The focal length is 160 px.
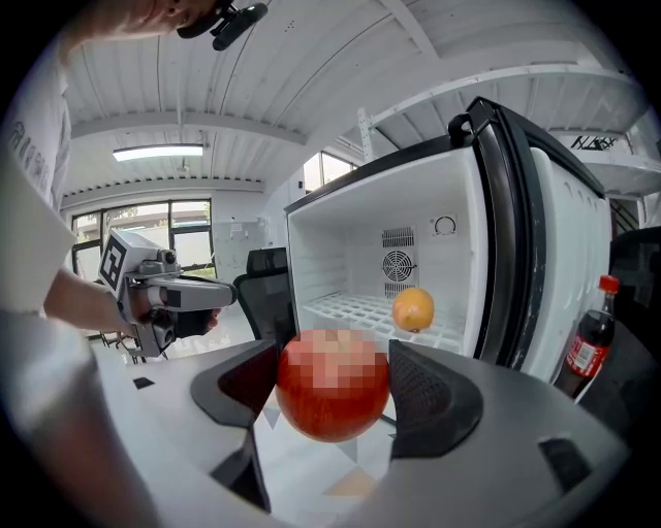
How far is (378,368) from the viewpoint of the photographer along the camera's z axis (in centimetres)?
7.8

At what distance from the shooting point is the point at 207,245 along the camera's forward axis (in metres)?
2.808

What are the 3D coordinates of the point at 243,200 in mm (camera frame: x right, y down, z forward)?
(-1947, -1423, 3050)

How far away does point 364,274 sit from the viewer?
1.574 feet

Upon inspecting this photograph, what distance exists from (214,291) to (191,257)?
3.743 meters

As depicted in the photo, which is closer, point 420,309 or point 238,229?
point 420,309

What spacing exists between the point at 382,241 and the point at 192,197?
400.5 centimetres

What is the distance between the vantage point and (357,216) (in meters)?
0.390

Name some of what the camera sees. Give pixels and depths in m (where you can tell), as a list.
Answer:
- cola bottle [585, 347]
- apple [333, 384]: 0.065 m

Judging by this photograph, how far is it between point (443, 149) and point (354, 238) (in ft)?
1.212

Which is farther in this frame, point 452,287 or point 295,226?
point 295,226

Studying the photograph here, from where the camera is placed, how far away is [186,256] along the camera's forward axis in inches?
101.05

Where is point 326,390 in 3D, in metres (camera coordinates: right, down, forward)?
(-0.002, 0.062, 0.064)

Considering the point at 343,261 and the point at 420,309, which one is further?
the point at 343,261

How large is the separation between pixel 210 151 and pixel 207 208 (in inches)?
54.79

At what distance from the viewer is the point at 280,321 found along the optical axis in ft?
3.049

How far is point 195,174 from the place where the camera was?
2270 millimetres

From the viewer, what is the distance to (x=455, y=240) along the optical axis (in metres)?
0.282
